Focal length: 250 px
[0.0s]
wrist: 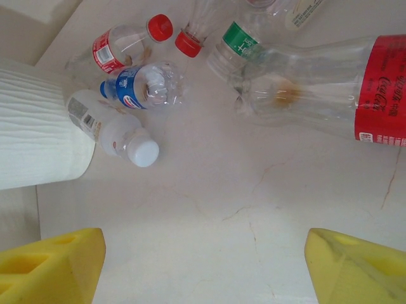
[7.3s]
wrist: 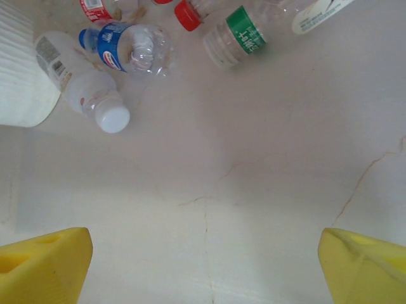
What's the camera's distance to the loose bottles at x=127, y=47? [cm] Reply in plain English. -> Approximately 27.9 centimetres.
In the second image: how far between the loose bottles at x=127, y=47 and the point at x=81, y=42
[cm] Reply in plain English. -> Best guess: 11.1 centimetres.
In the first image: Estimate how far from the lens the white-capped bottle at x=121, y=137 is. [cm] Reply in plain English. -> I'd estimate 33.4 centimetres.
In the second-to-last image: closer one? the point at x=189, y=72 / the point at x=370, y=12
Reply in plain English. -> The point at x=370, y=12 is closer.
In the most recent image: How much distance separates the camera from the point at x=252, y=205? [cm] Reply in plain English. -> Roughly 24.5 centimetres from the viewpoint.
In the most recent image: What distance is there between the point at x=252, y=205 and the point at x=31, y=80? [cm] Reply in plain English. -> ~40.3 centimetres
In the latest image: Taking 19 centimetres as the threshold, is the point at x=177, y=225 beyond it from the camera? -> Yep
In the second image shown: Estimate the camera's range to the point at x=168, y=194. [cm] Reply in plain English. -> Approximately 29.9 centimetres.
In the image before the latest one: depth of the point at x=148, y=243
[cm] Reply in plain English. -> Around 38.5 centimetres.
